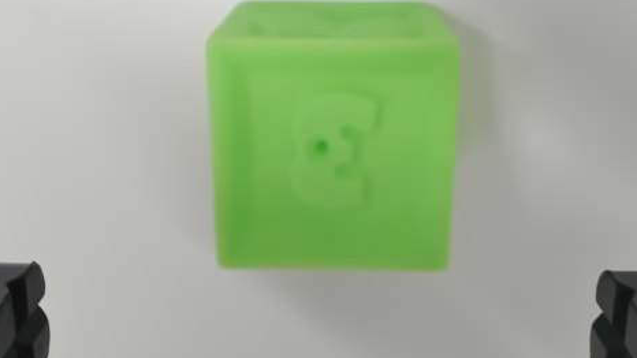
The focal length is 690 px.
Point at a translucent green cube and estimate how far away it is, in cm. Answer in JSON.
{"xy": [334, 94], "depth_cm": 15.3}
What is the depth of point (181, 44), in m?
0.20
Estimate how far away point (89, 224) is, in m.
0.22
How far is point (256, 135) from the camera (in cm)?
15.5
